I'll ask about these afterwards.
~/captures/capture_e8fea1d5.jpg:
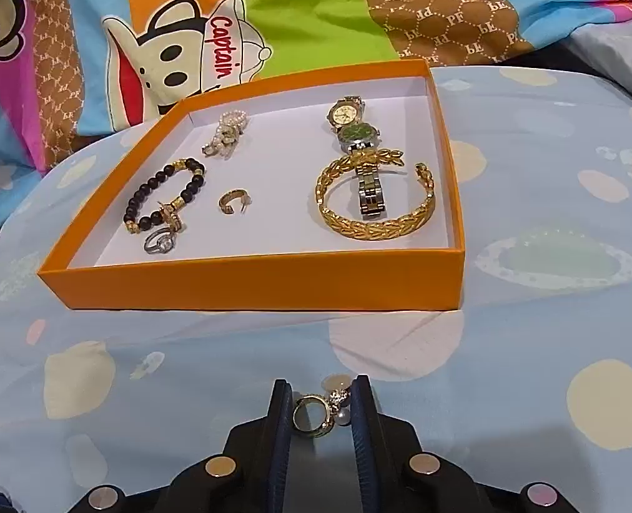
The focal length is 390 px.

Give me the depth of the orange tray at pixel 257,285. 14.4 cm.
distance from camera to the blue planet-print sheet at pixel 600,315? 11.6 cm.
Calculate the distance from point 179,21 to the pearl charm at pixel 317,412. 46.5 cm.
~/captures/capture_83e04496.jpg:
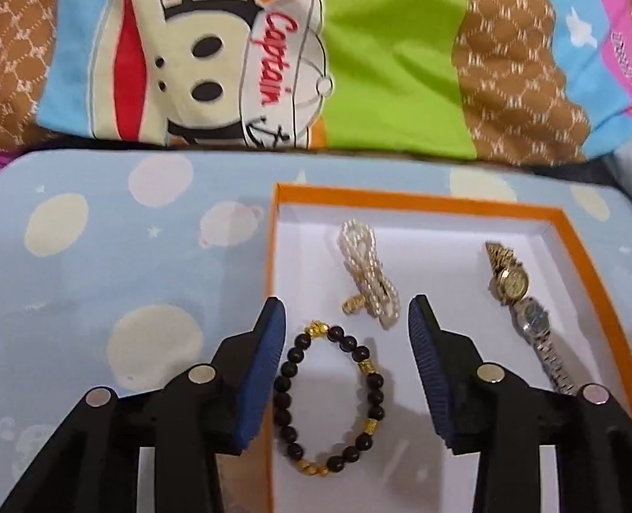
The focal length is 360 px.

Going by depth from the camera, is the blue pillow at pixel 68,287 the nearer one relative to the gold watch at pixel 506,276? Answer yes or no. Yes.
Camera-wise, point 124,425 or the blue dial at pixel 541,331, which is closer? Point 124,425.
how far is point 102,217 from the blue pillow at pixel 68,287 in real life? 5.3 cm.
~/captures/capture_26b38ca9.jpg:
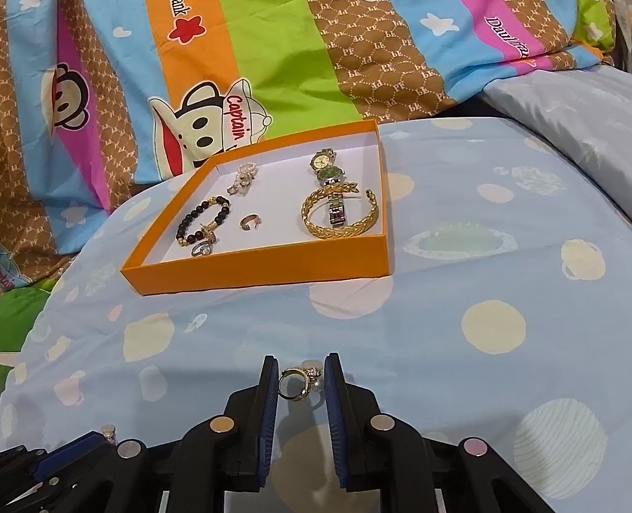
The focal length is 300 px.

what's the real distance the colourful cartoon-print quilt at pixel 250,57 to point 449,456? 54.7 cm.
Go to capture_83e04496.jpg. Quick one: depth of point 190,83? 24.7 cm.
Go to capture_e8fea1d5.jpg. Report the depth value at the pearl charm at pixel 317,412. 12.0 cm.
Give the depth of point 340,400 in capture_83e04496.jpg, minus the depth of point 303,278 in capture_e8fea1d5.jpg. 2.5 cm.
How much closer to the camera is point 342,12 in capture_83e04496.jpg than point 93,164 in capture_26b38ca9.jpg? 26.7 cm.
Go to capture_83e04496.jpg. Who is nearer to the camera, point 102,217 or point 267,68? Point 102,217.
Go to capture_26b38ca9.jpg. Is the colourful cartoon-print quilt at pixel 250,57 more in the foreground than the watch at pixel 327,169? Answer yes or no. No.
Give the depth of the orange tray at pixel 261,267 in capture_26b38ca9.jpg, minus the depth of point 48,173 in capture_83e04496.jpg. -3.2 cm.
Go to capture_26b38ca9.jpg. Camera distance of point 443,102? 36.3 cm.
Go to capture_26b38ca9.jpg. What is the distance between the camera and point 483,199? 20.6 cm.
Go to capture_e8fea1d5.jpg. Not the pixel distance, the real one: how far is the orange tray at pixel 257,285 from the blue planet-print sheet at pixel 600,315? 13.3 cm.
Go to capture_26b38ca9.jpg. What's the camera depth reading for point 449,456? 6.5 cm.
